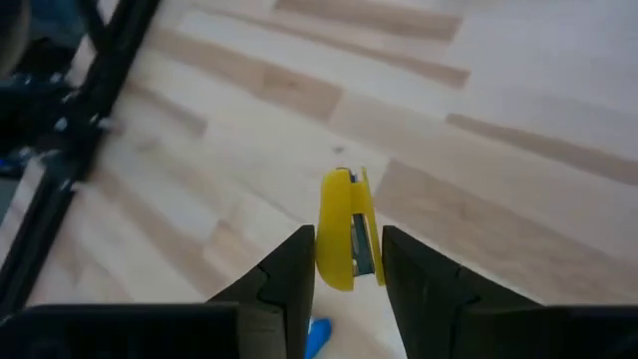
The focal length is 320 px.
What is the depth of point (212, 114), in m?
0.39
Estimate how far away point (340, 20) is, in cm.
32.6
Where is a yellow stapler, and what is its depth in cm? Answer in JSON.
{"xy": [347, 228], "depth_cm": 10.3}
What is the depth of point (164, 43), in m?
0.46
